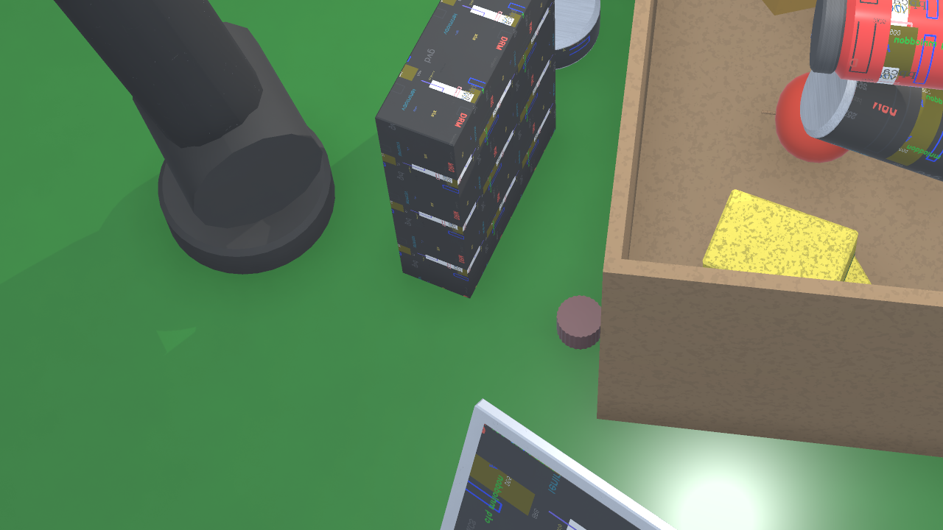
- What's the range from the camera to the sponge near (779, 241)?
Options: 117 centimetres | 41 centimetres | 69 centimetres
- 117 centimetres
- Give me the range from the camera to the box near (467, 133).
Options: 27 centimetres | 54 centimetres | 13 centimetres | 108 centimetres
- 108 centimetres
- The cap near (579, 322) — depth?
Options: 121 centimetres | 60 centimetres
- 121 centimetres
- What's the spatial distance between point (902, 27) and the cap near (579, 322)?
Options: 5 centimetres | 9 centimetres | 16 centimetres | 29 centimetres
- 29 centimetres
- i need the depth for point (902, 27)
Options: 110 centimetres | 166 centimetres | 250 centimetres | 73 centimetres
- 110 centimetres
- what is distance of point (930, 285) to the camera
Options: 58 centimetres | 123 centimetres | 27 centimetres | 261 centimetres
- 123 centimetres
